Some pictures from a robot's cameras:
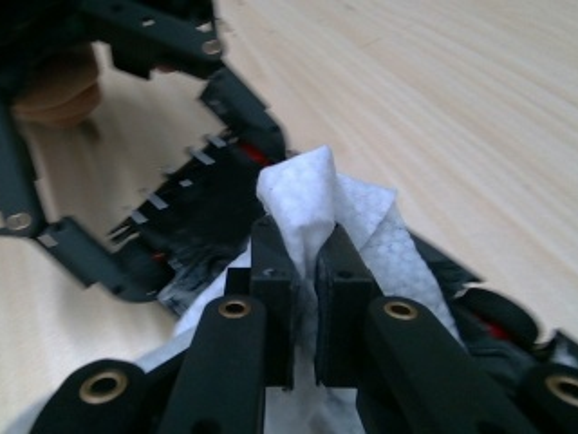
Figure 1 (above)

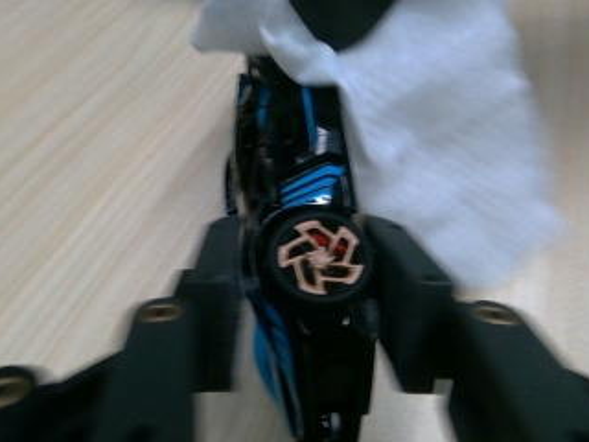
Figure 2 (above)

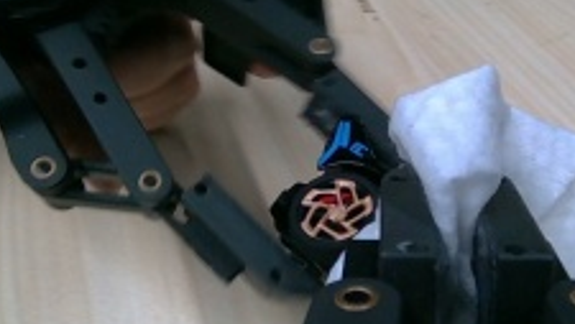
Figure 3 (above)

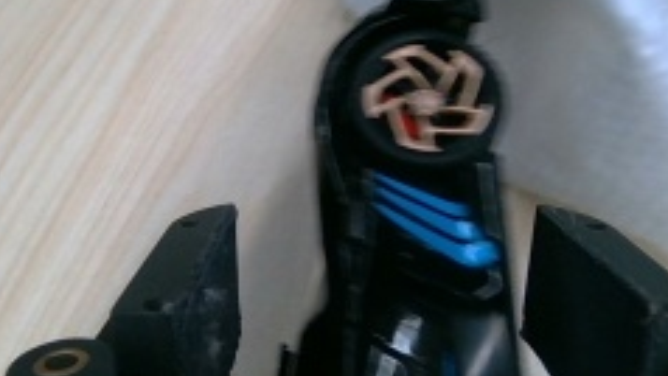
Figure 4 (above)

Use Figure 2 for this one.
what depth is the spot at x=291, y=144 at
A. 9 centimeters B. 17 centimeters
A.
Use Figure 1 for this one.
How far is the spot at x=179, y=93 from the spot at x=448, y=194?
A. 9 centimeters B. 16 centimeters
B.
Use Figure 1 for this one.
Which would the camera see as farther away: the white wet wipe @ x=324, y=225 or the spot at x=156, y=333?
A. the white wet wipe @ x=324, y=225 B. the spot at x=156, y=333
B.
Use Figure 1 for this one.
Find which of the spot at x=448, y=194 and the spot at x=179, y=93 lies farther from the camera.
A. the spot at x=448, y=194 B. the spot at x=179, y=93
B.
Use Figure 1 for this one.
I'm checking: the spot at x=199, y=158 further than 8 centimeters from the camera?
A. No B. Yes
B.
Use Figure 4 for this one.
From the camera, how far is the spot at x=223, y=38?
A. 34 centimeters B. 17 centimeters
B.
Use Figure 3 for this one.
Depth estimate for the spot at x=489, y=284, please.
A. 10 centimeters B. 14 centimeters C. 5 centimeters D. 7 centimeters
D.
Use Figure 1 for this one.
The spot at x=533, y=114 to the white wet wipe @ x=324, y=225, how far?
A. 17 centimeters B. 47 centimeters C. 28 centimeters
A.
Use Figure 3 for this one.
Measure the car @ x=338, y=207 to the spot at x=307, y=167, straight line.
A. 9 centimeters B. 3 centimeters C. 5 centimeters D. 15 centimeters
A.
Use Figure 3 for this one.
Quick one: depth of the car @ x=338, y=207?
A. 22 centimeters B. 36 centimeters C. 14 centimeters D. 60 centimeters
C.
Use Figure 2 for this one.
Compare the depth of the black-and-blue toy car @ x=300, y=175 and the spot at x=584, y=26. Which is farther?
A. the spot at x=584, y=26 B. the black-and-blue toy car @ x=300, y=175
A.
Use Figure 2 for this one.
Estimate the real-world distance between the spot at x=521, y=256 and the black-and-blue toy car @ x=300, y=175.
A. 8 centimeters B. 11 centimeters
B.
